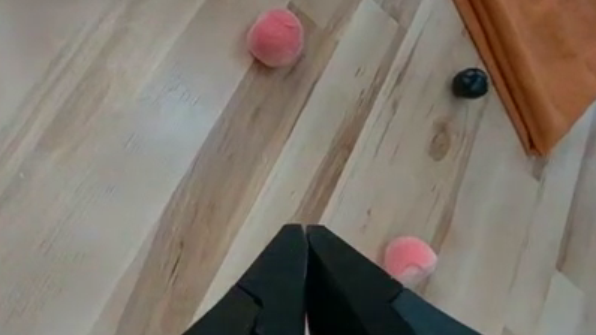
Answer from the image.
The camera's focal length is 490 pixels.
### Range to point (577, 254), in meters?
about 0.436 meters

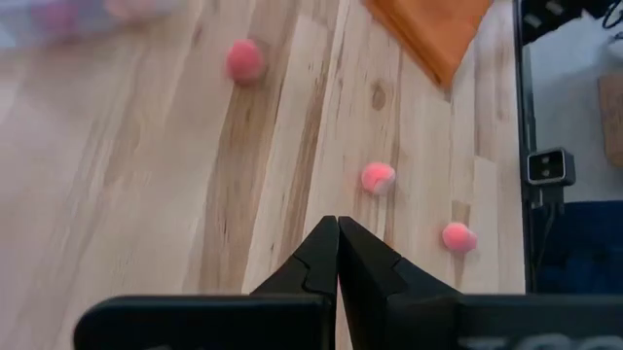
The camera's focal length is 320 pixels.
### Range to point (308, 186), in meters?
about 0.288 meters

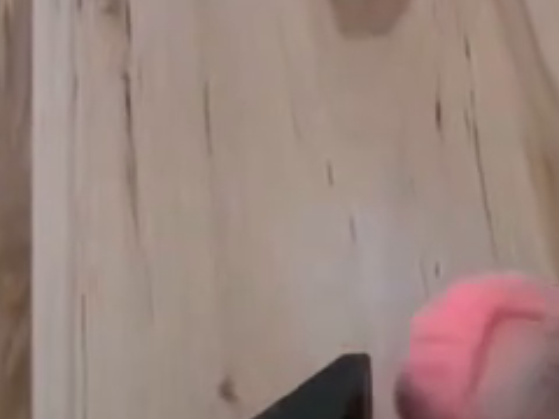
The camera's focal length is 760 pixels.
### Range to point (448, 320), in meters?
about 0.105 meters

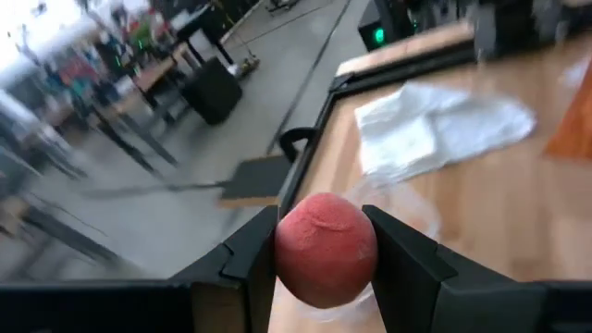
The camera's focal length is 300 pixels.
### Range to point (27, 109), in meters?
about 3.856 meters

